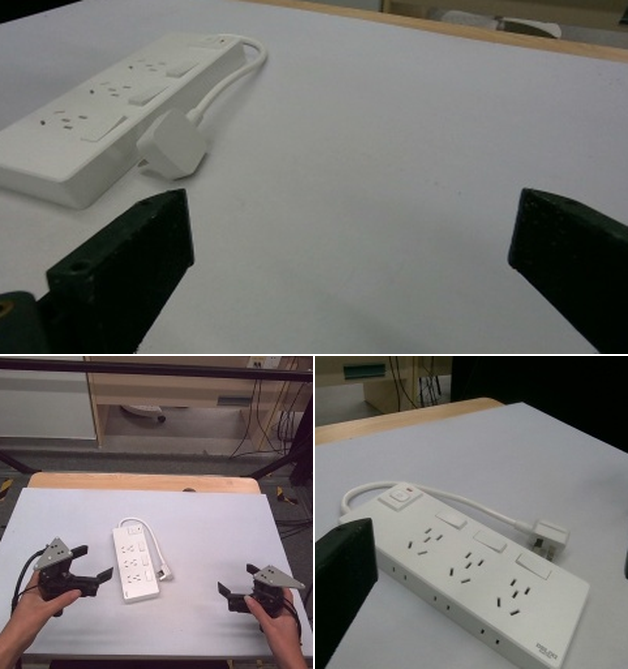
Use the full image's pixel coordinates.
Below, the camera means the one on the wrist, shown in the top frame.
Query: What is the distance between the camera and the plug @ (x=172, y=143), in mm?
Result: 206 millimeters
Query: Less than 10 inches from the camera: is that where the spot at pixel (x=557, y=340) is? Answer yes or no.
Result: yes
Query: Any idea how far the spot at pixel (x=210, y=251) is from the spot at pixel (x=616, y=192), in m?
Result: 0.230 meters
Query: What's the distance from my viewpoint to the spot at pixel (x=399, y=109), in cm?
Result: 26.5 centimeters
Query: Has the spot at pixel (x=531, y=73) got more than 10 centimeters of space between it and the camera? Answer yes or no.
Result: yes
